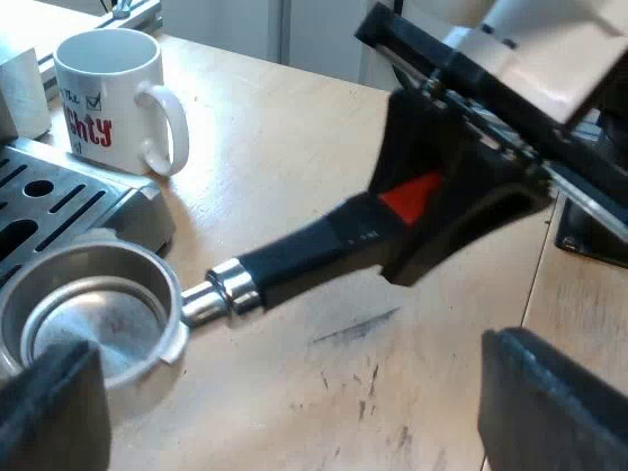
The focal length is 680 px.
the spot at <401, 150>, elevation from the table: 17.5cm.
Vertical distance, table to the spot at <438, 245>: 14.7cm.
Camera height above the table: 33.4cm.
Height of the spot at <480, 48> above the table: 22.4cm.
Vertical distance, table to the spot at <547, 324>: 0.0cm.
